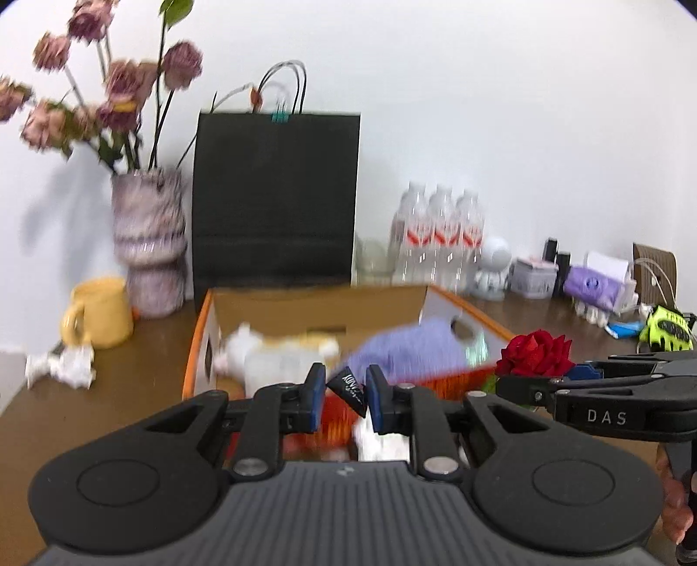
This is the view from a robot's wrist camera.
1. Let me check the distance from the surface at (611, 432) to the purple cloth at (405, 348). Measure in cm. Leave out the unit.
23.0
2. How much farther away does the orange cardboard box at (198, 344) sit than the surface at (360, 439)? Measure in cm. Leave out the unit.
4.3
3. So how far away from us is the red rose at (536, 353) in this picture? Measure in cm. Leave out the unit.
19.1
